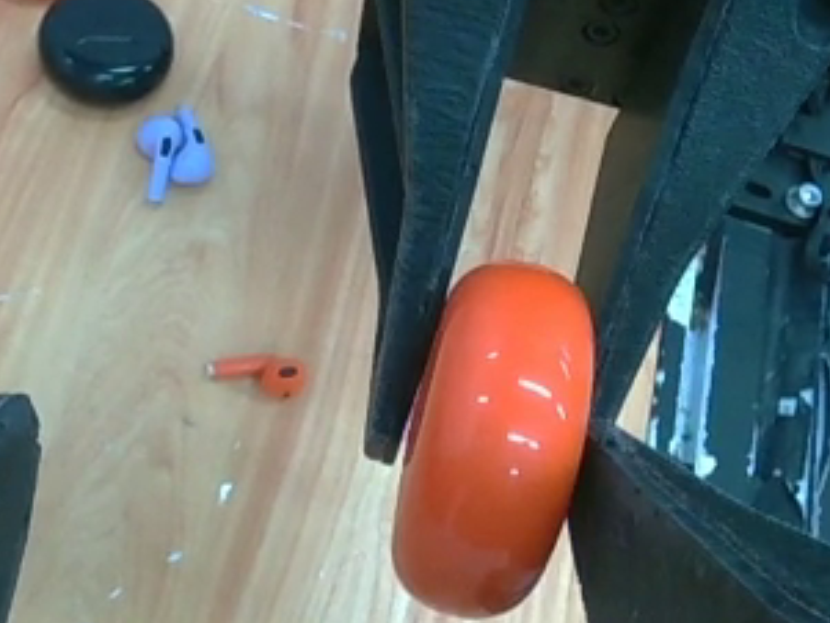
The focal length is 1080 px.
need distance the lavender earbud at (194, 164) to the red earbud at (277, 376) About 3.3 in.
